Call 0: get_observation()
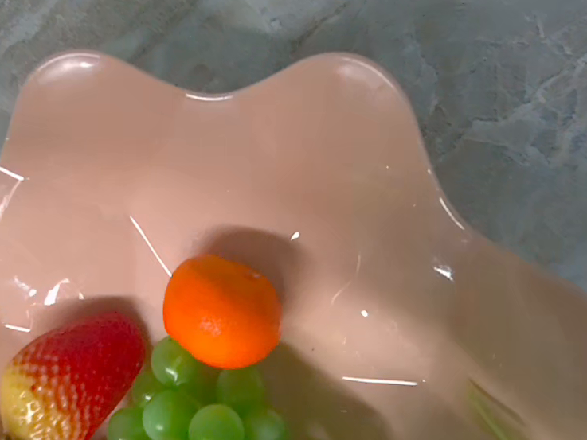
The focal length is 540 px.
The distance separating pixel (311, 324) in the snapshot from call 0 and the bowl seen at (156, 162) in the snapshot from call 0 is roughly 3.2 in.
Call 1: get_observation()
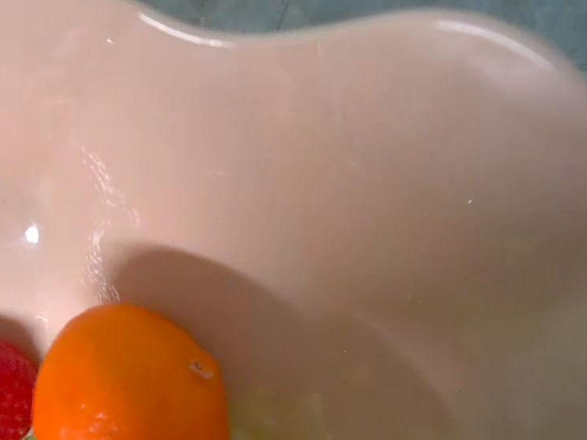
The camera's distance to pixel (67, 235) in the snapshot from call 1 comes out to 4.6 in.
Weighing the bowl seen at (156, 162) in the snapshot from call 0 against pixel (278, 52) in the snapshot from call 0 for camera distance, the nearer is the bowl seen at (156, 162) in the snapshot from call 0.
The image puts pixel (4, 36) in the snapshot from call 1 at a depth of 3.5 in.
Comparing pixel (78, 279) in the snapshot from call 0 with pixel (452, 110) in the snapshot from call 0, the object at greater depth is pixel (452, 110) in the snapshot from call 0.
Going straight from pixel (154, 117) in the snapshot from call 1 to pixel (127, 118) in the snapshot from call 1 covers 0.2 in.
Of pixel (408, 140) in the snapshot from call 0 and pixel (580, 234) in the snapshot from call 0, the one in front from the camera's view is pixel (408, 140) in the snapshot from call 0.
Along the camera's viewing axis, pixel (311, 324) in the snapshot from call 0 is 8.2 in out.
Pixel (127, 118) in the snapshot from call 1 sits 4.1 in from the camera.
